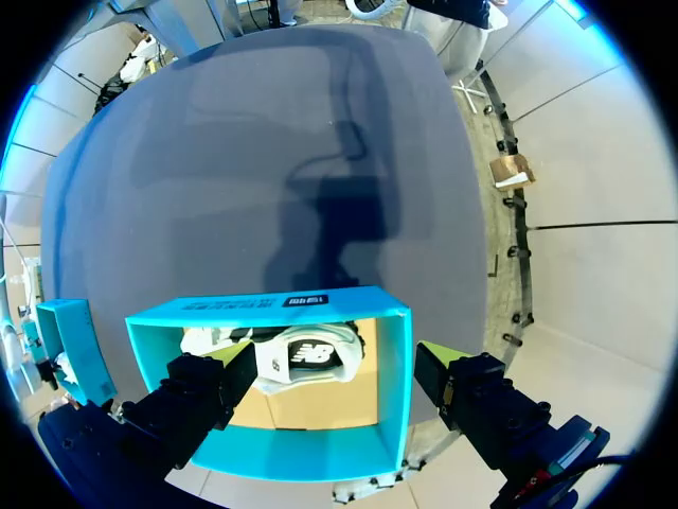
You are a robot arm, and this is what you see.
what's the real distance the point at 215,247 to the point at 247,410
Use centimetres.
32.4 centimetres
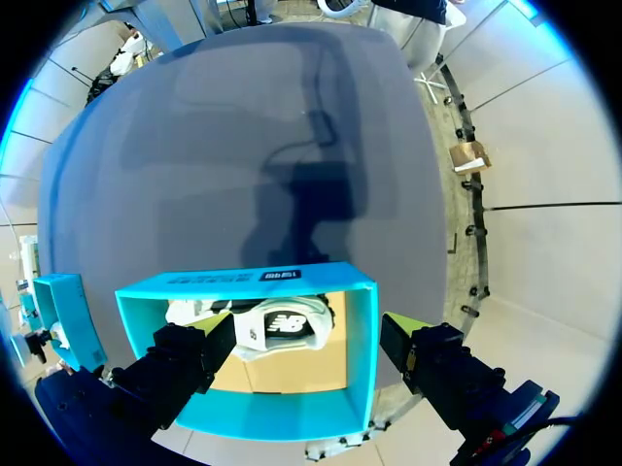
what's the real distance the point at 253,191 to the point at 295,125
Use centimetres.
14.8 centimetres
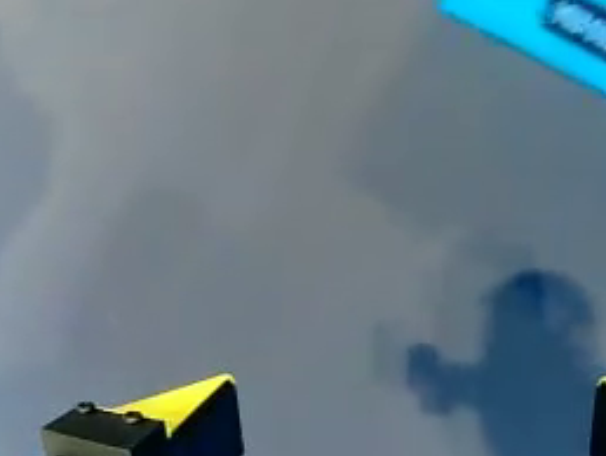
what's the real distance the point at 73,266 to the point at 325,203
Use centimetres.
24.5 centimetres
